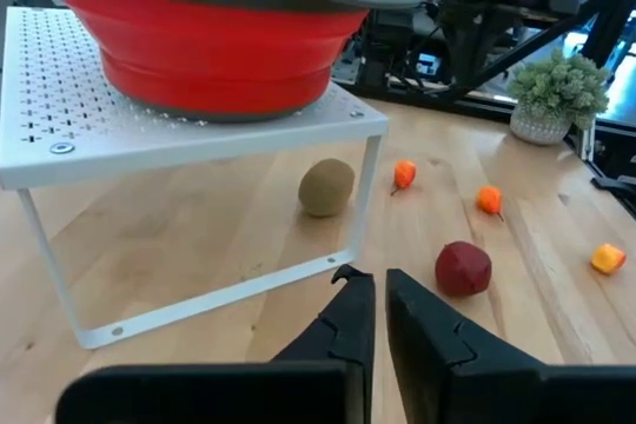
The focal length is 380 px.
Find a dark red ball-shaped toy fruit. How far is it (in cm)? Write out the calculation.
Position in the image: (463, 263)
Edge pixels: (436, 269), (491, 269)
Size in the image = 491 - 436 = 55 px
True size: about 4.4 cm
Depth = focal length * true size / size in the image = 380 * 4.4 / 55 = 30.4 cm
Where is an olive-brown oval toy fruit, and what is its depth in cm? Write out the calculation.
Position in the image: (324, 192)
Edge pixels: (313, 215), (338, 160)
Size in the image = sqrt((338 - 313)^2 + (215 - 160)^2) = 60 px
True size: about 6.2 cm
Depth = focal length * true size / size in the image = 380 * 6.2 / 60 = 39.3 cm
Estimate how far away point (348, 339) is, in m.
0.066
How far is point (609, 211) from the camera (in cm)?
49.4
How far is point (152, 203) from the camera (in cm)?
37.0
